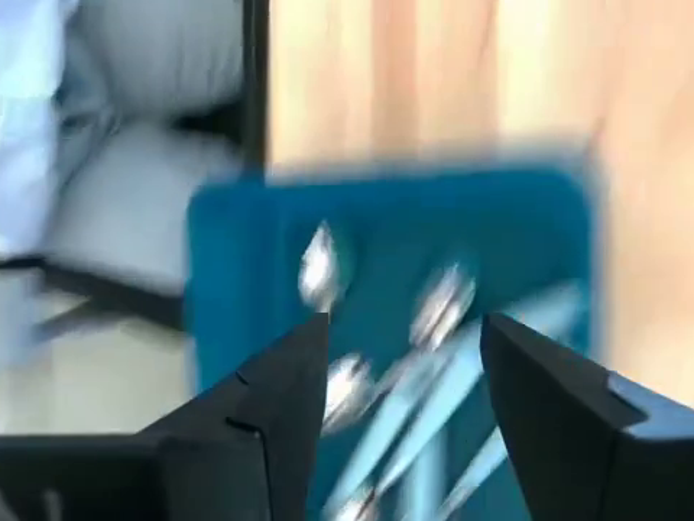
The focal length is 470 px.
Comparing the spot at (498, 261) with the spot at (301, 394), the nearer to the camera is the spot at (301, 394).
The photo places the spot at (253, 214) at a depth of 10.5 inches.
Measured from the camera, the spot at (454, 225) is 9.3 inches away.
